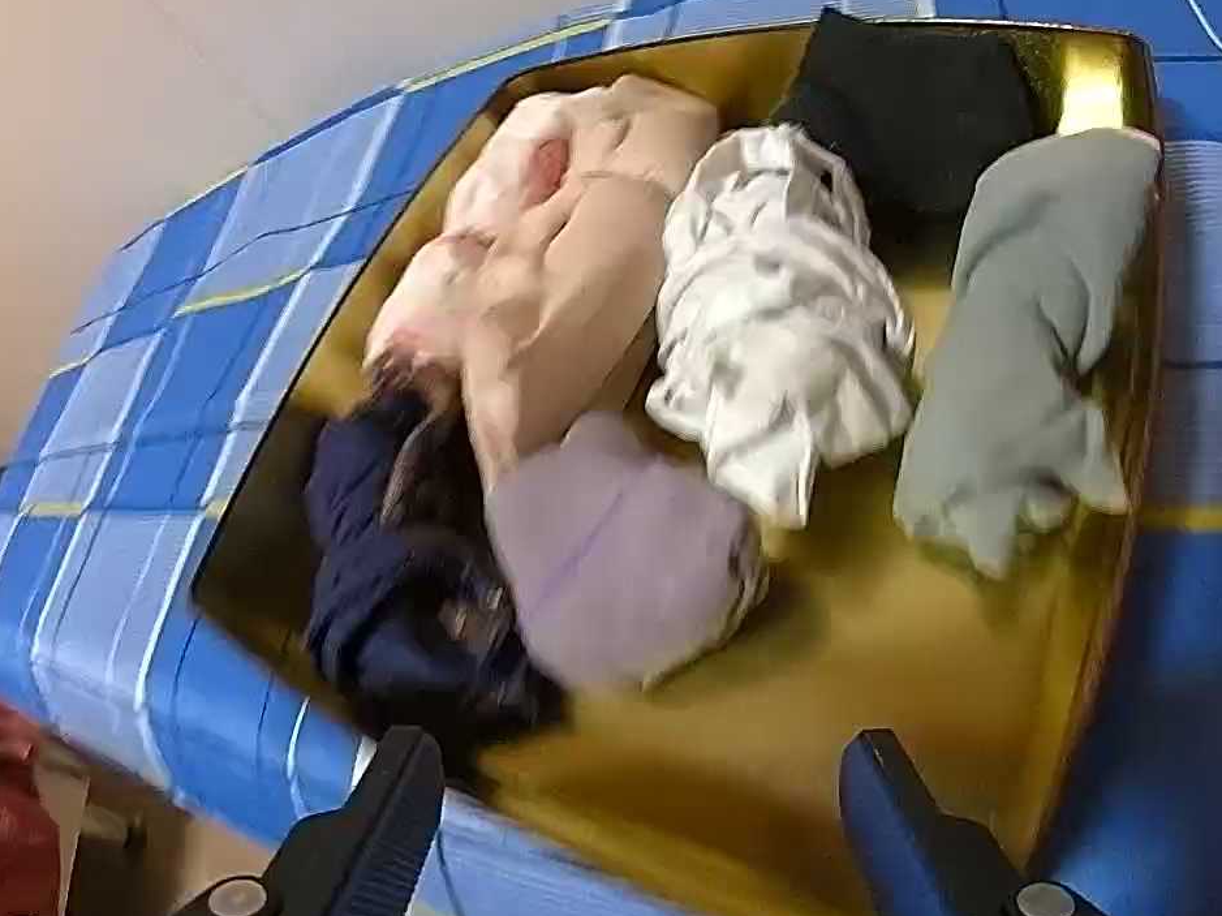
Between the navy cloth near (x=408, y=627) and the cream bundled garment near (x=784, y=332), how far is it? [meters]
Roughly 0.139 meters
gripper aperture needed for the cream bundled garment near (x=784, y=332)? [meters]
Roughly 0.067 meters
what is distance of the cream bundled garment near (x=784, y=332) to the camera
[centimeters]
Roughly 18.0 centimeters
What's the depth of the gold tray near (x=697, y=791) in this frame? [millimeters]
Roughly 207 millimeters
